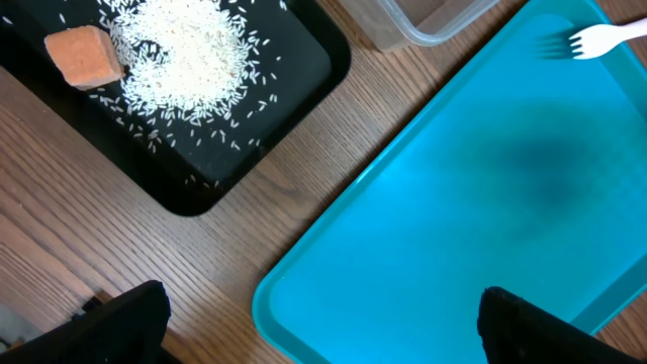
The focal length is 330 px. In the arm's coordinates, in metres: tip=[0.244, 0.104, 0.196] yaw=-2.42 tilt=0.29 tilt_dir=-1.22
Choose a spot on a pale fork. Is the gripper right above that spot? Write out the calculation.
Pale fork: pixel (601, 36)
Going straight down, the gripper lands at: (299, 178)
Error right in the image ≈ 0.251 m
Error up in the image ≈ 0.123 m
Image right, in the arm's axes = (cos(yaw), sin(yaw)) = (cos(-2.42), sin(-2.42)) = (-0.751, -0.661)
Image up, in the arm's axes = (-sin(yaw), cos(yaw)) = (0.661, -0.751)
Move = error right · image right + error up · image up = 0.251 · (-0.751, -0.661) + 0.123 · (0.661, -0.751) = (-0.107, -0.258) m
Target = tip + move = (0.244, 0.104) + (-0.107, -0.258) = (0.137, -0.154) m
Distance to move = √((-0.107)² + (-0.258)²) = 0.279 m
Lined up (within 0.02 m)? 0.279 ≥ 0.02, so no
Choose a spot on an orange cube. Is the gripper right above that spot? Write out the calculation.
Orange cube: pixel (79, 47)
Going straight down, the gripper lands at: (299, 178)
Error right in the image ≈ -0.157 m
Error up in the image ≈ 0.102 m
Image right, in the arm's axes = (cos(yaw), sin(yaw)) = (cos(-2.42), sin(-2.42)) = (-0.751, -0.661)
Image up, in the arm's axes = (-sin(yaw), cos(yaw)) = (0.661, -0.751)
Move = error right · image right + error up · image up = -0.157 · (-0.751, -0.661) + 0.102 · (0.661, -0.751) = (0.185, 0.027) m
Target = tip + move = (0.244, 0.104) + (0.185, 0.027) = (0.429, 0.131) m
Distance to move = √(0.185² + 0.027²) = 0.187 m
Lined up (within 0.02 m)? 0.187 ≥ 0.02, so no
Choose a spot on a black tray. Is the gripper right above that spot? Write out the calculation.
Black tray: pixel (308, 41)
Going straight down, the gripper lands at: (299, 178)
Error right in the image ≈ 0.008 m
Error up in the image ≈ 0.115 m
Image right, in the arm's axes = (cos(yaw), sin(yaw)) = (cos(-2.42), sin(-2.42)) = (-0.751, -0.661)
Image up, in the arm's axes = (-sin(yaw), cos(yaw)) = (0.661, -0.751)
Move = error right · image right + error up · image up = 0.008 · (-0.751, -0.661) + 0.115 · (0.661, -0.751) = (0.070, -0.092) m
Target = tip + move = (0.244, 0.104) + (0.070, -0.092) = (0.314, 0.012) m
Distance to move = √(0.070² + (-0.092)²) = 0.116 m
Lined up (within 0.02 m)? 0.116 ≥ 0.02, so no
